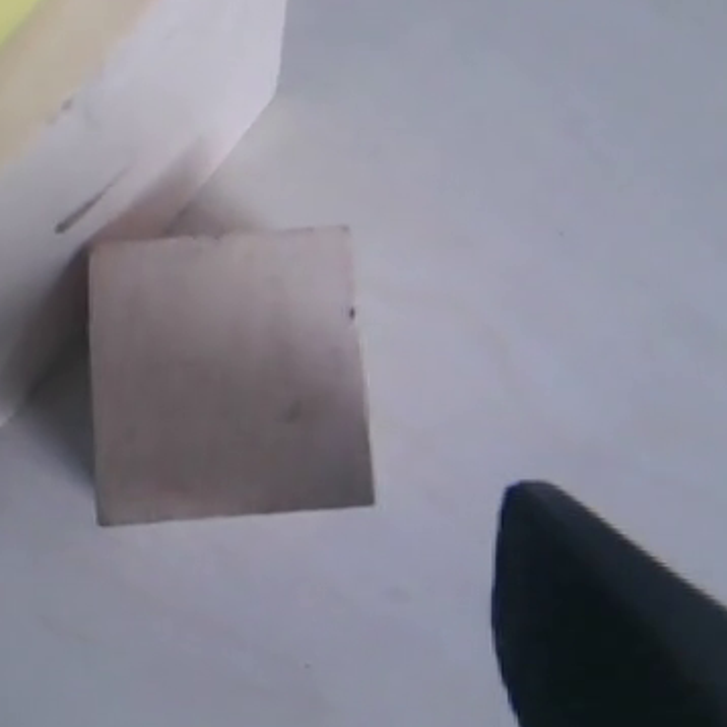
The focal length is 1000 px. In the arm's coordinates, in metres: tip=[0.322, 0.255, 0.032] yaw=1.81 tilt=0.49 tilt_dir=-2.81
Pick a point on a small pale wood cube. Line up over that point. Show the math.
Small pale wood cube: at (230, 388)
Going straight down, the gripper lands at: (241, 520)
Offset right in the picture ≈ -0.002 m
Offset up in the picture ≈ 0.021 m
Picture right, in the arm's axes = (cos(yaw), sin(yaw)) = (cos(1.81), sin(1.81)) = (-0.237, 0.972)
Picture up, in the arm's axes = (-sin(yaw), cos(yaw)) = (-0.972, -0.237)
Move = offset right × picture right + offset up × picture up = -0.002 × (-0.237, 0.972) + 0.021 × (-0.972, -0.237) = (-0.020, -0.007) m
Target = tip + move = (0.322, 0.255) + (-0.020, -0.007) = (0.302, 0.248) m
Length of the move = √((-0.020)² + (-0.007)²) = 0.021 m
Lined up before moving (within 0.02 m)? 0.021 ≥ 0.02, so no
